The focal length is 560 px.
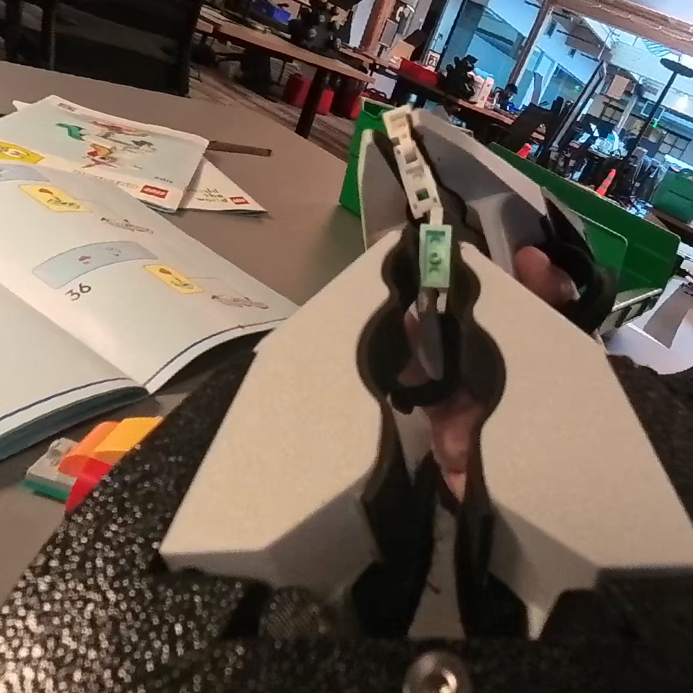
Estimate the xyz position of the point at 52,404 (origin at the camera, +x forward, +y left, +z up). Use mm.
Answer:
(198, 91, -17)

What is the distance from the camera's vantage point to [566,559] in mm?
64

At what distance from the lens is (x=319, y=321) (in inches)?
4.11

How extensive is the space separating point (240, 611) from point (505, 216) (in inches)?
5.34

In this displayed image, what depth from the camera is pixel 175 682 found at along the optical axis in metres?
0.056

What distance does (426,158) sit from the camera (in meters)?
0.145

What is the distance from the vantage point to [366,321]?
0.103 meters

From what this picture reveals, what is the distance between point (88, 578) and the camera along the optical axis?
0.228ft

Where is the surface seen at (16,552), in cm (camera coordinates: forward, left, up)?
(16.9, 8.4, -5.3)

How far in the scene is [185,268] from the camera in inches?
12.16

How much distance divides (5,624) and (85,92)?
1.983ft

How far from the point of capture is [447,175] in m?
0.152

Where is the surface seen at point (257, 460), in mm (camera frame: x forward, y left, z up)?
(80, 11, -15)

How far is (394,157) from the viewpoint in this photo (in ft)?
0.478
